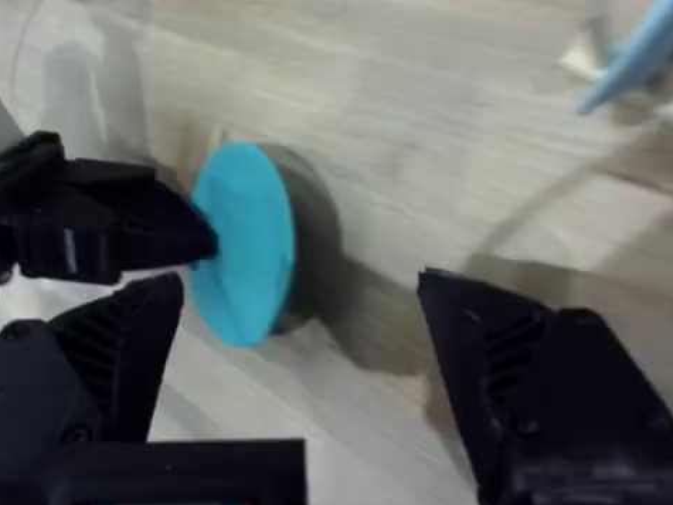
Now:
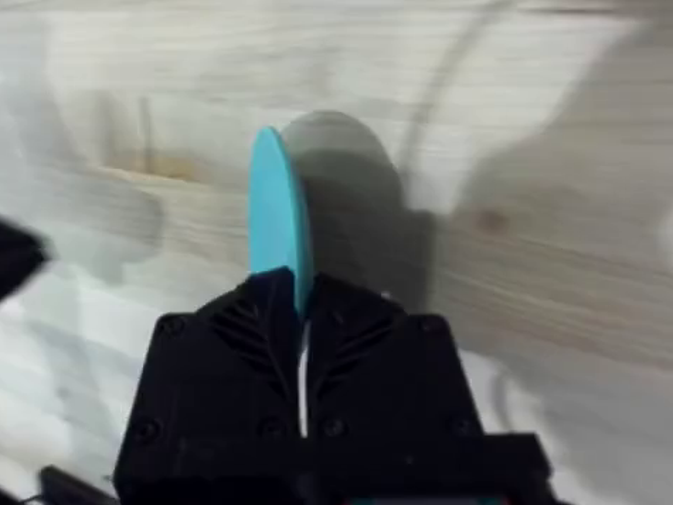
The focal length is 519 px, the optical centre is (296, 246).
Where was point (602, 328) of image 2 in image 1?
hidden
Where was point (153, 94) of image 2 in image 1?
[236, 130]
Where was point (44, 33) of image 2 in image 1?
[156, 46]
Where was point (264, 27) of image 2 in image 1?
[355, 105]
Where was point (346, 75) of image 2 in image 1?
[416, 171]
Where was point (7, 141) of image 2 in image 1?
[90, 127]
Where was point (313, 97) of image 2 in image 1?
[381, 180]
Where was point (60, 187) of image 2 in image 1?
hidden
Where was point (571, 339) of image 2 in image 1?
hidden
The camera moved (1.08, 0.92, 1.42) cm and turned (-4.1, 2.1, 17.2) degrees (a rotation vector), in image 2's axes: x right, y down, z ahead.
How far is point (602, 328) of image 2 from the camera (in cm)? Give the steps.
Match in image 1: hidden, so can't triangulate
Estimated depth ≈ 22.1 cm
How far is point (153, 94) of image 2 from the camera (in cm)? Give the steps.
Match in image 1: (236, 130)
Lens distortion: small
Without the rotation = (236, 130) rotated by (4.1, -2.1, -17.2) degrees = (178, 117)
Disparity in x = 178 − 153 = 25 px
Pixels from centre = 178 − 296 = -118 px
Depth = (focal length × move right − pixels from centre × move ahead) / disparity = (519 × 1.08 − (-118) × 1.42) / 25 = (560.52 − (-167.56)) / 25 = 728.08 / 25 = 29.1 cm
